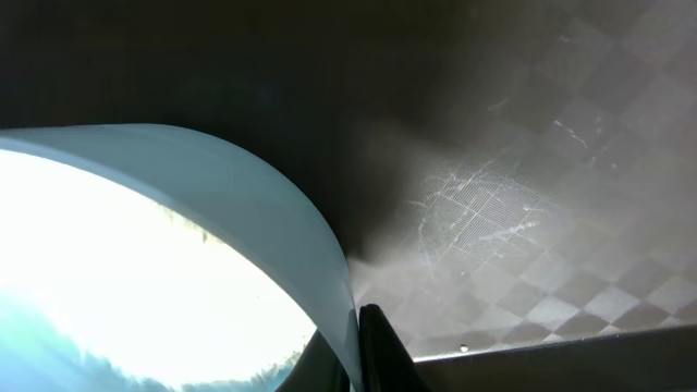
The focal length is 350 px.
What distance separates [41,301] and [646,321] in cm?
19.2

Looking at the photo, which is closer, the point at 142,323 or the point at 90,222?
the point at 90,222

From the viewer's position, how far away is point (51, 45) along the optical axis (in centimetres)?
8.2

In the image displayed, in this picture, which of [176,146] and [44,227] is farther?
[44,227]

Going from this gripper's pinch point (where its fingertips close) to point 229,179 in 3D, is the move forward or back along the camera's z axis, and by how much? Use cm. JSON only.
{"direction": "back", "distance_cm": 2.2}

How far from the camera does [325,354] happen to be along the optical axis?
0.214 feet

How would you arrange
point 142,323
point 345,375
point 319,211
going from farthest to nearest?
1. point 142,323
2. point 319,211
3. point 345,375

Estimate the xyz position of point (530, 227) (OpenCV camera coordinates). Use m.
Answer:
(0.049, 0.008, 0.096)

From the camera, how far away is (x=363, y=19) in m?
0.075

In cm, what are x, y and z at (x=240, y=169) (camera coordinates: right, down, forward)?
(-2.5, -0.6, 7.9)

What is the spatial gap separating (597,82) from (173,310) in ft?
0.450

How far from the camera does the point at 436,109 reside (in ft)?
0.272

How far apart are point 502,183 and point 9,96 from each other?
0.128 metres

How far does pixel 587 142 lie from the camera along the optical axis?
84 millimetres

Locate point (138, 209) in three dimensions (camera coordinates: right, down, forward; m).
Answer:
(-0.059, 0.004, 0.098)

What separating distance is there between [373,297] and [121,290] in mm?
82

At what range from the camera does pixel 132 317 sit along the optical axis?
0.120m

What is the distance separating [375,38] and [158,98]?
0.179 feet

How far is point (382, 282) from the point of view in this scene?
110mm

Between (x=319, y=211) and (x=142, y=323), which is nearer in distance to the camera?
(x=319, y=211)

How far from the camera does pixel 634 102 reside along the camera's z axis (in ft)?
0.259

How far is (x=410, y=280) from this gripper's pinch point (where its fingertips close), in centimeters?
2.4

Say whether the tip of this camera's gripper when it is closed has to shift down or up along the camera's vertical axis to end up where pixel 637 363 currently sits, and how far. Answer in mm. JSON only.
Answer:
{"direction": "down", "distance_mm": 20}

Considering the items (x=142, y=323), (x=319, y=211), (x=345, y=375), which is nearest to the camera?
(x=345, y=375)

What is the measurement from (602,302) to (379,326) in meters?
0.077

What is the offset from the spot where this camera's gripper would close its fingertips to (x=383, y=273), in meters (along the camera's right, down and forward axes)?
(0.011, -0.010, 0.013)

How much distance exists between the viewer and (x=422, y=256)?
0.104 metres
